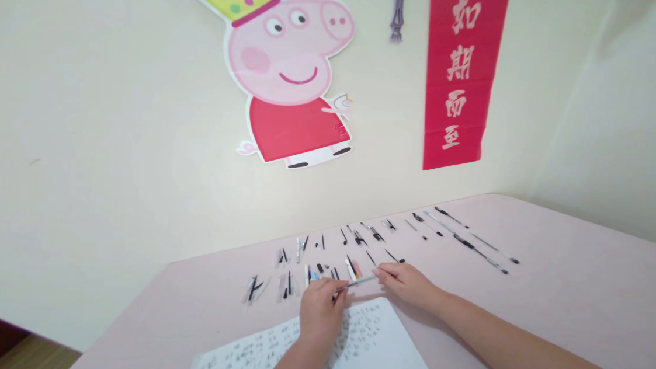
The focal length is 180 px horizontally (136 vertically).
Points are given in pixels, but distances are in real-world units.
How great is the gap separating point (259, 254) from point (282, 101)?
564 millimetres

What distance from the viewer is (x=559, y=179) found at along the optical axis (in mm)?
637

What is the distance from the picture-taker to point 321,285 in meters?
0.34

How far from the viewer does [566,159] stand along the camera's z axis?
61.3 centimetres

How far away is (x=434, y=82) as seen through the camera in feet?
1.50

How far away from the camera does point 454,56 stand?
43.3 centimetres

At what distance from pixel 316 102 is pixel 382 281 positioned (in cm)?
51.8

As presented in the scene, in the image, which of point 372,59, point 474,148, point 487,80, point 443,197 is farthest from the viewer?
point 443,197

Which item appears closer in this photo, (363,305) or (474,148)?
(363,305)

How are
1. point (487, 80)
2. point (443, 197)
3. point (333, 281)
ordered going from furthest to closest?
point (443, 197)
point (487, 80)
point (333, 281)

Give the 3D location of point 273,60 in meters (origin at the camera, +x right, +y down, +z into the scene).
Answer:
(-0.109, -0.333, 0.374)

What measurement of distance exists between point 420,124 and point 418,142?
2.73 inches

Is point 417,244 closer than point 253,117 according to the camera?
No

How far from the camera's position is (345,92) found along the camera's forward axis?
17.02 inches

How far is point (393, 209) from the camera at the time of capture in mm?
656

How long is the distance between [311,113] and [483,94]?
1.612 feet

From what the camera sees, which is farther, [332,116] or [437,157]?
[437,157]

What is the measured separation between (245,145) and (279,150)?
0.260 ft

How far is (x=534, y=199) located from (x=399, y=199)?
55.7cm

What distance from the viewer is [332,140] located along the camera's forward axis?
484mm

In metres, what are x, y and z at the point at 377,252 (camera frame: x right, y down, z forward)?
(0.135, 0.244, 0.490)

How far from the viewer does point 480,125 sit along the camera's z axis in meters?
0.54

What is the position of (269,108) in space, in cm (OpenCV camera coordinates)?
(-13.1, -22.9, 41.9)
